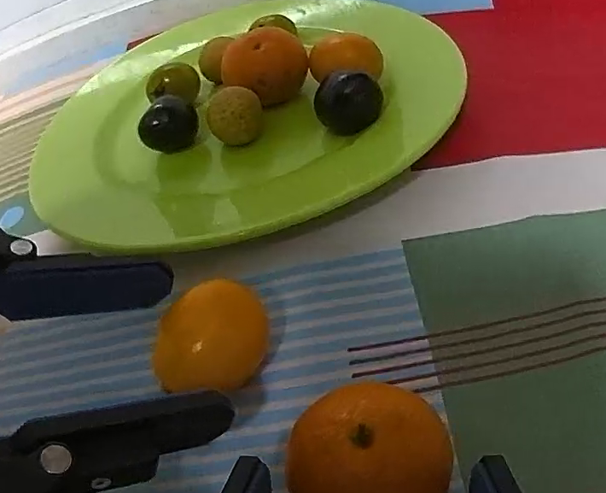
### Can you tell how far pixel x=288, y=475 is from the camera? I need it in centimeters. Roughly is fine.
About 11 centimeters from the camera.

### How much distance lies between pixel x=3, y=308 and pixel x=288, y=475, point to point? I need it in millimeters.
Straight line: 92 millimeters.

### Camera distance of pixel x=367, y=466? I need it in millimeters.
Somewhere near 102 millimeters.

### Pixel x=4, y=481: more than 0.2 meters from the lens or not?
No

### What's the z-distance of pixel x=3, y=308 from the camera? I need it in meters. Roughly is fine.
Around 0.13 meters.

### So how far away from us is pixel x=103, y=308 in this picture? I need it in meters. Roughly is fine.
Roughly 0.15 meters.

